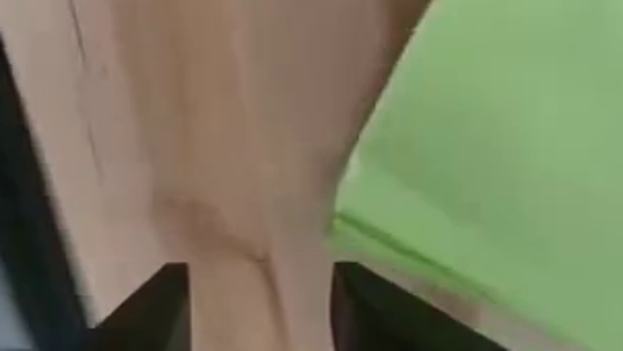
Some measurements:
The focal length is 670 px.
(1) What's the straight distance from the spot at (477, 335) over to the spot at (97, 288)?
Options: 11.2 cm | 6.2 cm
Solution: 11.2 cm
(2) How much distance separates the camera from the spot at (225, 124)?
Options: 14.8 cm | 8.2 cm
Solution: 14.8 cm
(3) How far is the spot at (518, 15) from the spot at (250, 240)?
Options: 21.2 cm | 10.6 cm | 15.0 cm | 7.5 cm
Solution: 7.5 cm
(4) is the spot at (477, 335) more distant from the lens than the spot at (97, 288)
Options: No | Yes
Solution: No
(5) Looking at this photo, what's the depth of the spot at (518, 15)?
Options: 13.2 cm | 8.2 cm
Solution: 13.2 cm
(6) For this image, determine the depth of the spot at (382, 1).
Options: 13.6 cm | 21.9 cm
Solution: 13.6 cm
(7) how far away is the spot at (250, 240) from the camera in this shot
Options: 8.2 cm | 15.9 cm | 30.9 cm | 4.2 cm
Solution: 15.9 cm
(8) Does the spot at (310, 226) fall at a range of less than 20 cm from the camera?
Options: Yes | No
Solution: Yes
